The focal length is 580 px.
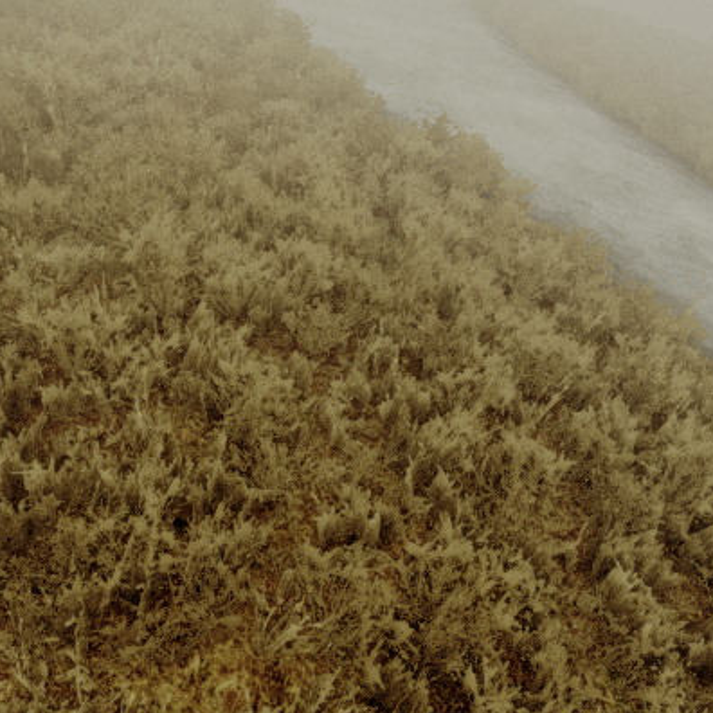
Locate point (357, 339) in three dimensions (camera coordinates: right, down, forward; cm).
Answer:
(2, -17, 480)

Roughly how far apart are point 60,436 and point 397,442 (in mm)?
2027

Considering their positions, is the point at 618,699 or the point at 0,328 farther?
the point at 0,328

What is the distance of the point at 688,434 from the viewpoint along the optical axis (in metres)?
4.08

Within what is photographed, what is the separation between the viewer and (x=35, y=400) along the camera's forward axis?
3730mm

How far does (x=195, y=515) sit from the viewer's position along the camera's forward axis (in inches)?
128

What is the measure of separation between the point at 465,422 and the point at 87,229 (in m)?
3.28

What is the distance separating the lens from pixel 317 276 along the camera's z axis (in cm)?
459

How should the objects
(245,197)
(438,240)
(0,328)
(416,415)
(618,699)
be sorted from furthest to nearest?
1. (438,240)
2. (245,197)
3. (416,415)
4. (0,328)
5. (618,699)

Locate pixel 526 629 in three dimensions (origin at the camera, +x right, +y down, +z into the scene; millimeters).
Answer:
(922, 1436, 3250)

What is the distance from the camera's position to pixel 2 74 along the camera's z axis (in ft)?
18.7

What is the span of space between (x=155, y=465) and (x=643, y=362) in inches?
163

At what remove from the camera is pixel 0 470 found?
3.08 meters

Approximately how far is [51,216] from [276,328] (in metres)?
2.04

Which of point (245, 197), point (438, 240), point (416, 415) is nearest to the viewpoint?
point (416, 415)

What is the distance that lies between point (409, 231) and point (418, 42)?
1113 centimetres

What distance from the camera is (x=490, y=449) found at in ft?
13.3

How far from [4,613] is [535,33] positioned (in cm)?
1891

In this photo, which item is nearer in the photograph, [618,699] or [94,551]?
[94,551]

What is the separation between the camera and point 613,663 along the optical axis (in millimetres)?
3387

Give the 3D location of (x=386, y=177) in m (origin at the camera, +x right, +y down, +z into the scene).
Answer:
(0.38, -2.29, 7.05)

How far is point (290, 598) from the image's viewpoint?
10.2ft

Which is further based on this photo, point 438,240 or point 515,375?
point 438,240
